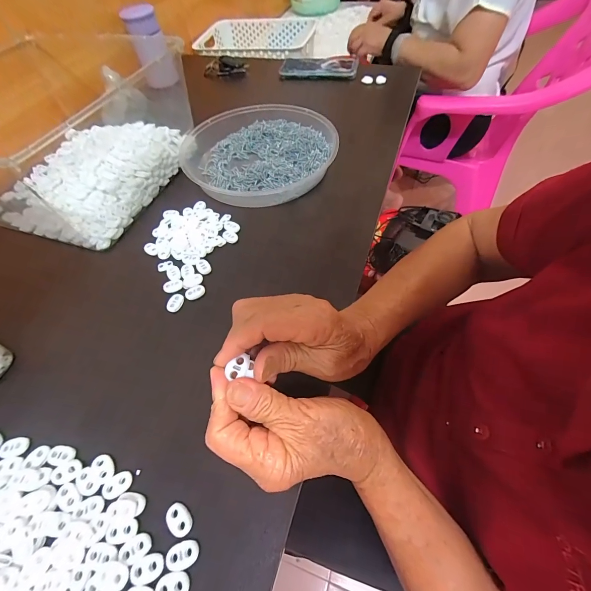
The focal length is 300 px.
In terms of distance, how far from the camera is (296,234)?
0.391m

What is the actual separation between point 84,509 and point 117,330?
6.41 inches

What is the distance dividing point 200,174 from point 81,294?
243mm

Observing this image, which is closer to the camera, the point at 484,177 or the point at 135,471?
the point at 135,471

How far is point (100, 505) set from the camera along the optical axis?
23.2cm

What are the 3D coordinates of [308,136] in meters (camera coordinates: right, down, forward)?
(0.021, -0.253, 0.471)

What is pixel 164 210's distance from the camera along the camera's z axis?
42.5 cm

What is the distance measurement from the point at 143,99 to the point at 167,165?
0.233 meters

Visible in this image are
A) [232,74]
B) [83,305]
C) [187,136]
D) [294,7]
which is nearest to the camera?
[83,305]

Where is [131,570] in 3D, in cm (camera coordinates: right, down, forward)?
(-11.5, 19.3, 20.7)

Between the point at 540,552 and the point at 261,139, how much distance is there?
1.847 ft

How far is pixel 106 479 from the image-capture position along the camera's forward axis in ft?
0.791

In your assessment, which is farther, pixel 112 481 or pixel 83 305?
pixel 83 305

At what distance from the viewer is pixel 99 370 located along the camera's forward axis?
0.301 meters

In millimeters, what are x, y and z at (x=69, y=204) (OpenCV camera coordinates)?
(-322, -129, 420)

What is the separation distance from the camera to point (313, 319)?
19.7 cm

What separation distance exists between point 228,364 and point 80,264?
30.8 centimetres

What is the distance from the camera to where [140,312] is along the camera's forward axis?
13.14 inches

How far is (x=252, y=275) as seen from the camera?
1.173 ft

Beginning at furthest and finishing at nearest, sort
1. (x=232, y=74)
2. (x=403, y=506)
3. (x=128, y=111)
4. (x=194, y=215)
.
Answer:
(x=232, y=74), (x=128, y=111), (x=194, y=215), (x=403, y=506)

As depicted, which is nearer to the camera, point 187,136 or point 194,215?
point 194,215

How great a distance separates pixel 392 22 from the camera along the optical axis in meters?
1.020
